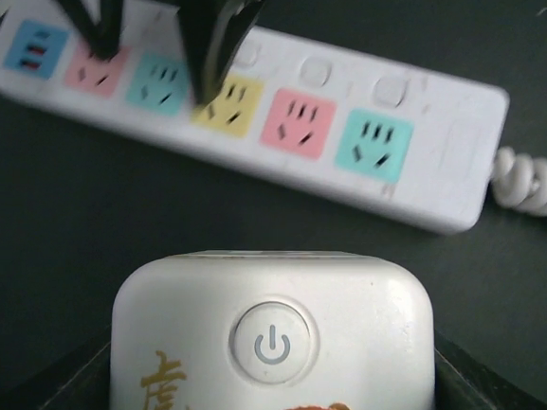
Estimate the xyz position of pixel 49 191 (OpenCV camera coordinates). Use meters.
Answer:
(-0.147, -0.009, 0.242)

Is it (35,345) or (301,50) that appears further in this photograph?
(35,345)

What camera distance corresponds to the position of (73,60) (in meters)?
0.22

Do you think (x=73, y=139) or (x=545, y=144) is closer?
(x=545, y=144)

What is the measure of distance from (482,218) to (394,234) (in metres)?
0.05

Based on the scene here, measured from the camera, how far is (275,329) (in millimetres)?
64

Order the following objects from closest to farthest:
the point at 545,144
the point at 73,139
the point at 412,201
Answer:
the point at 412,201, the point at 545,144, the point at 73,139

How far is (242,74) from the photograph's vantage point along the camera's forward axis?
0.21 m

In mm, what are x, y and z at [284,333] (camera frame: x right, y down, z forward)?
(2, 22, 64)

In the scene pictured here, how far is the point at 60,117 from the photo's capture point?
248mm

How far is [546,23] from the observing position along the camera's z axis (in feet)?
0.74

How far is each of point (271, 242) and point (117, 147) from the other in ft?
0.39

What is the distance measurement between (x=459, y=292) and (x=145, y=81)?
0.22 metres

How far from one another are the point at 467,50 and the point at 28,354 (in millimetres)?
331

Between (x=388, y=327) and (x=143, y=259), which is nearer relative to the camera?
(x=388, y=327)

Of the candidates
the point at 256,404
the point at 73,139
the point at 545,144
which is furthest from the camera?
the point at 73,139

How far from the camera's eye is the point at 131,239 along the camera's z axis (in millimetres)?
232

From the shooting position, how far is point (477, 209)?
0.19 m

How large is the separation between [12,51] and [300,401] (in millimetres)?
264

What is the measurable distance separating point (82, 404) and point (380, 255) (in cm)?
17.8

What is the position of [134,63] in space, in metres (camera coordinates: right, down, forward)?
(-0.082, -0.083, 0.216)

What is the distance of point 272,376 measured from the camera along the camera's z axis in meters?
0.06

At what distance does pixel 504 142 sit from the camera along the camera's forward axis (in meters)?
0.22
